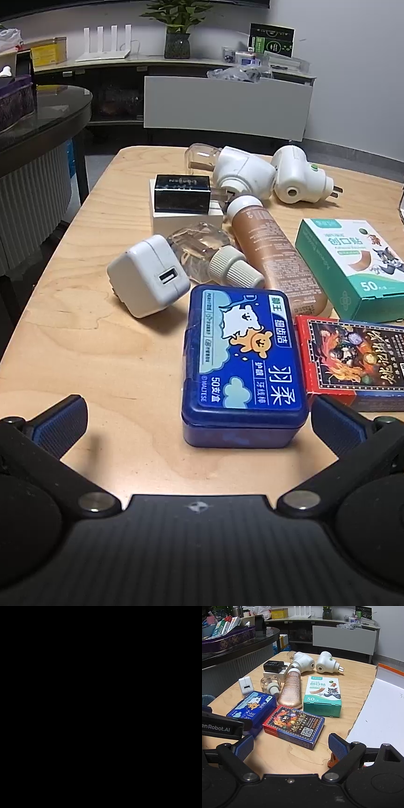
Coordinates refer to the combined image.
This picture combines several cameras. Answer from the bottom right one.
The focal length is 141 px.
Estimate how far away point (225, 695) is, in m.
0.29
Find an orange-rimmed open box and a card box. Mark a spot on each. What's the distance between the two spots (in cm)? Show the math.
Orange-rimmed open box: pixel (402, 721), depth ≈ 20.4 cm
Card box: pixel (293, 726), depth ≈ 19.4 cm
Gap in the image plane ≈ 21.0 cm
Depth gap = 20.4 - 19.4 = 1.0 cm
Straight-line distance = √(gap in the image plane² + depth gap²) = √(21.0² + 1.0²) = 21.0 cm
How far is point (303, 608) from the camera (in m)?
1.41
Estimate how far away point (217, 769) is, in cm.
5.6
